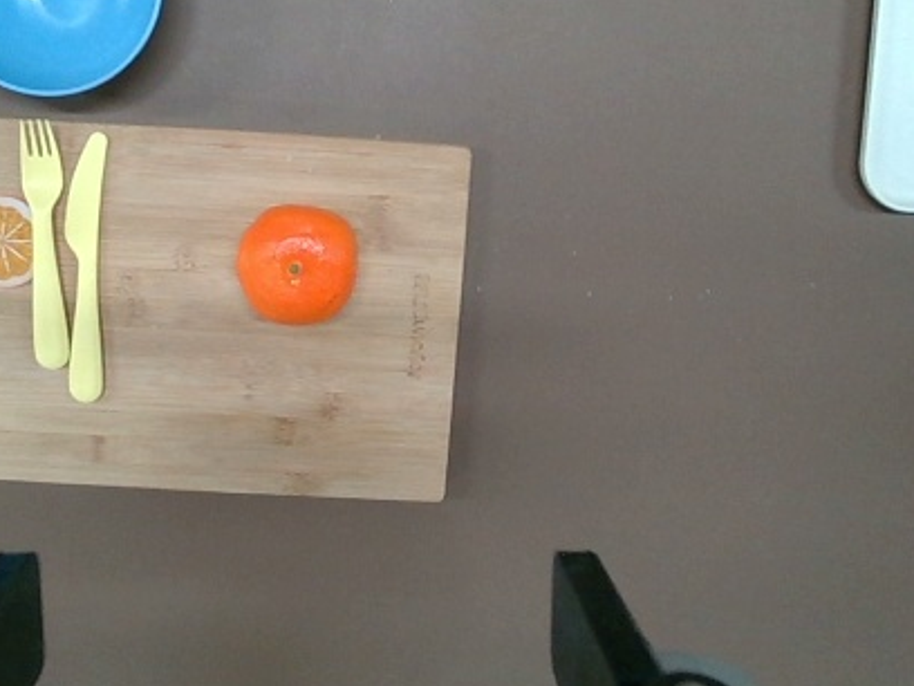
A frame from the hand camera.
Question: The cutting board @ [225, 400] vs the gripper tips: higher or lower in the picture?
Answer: higher

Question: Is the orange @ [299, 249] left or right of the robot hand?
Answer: left

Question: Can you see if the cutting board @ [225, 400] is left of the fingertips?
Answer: yep

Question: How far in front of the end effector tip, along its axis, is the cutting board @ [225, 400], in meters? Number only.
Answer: 0.400

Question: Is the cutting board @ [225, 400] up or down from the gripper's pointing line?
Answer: down

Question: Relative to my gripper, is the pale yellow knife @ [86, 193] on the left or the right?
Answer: left

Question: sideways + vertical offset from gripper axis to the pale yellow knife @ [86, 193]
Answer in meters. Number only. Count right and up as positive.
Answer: [-0.159, 0.059]

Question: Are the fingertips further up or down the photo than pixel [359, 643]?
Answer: up

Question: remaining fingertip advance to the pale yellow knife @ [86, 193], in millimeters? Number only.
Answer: 388

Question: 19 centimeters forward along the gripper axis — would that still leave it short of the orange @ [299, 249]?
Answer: yep

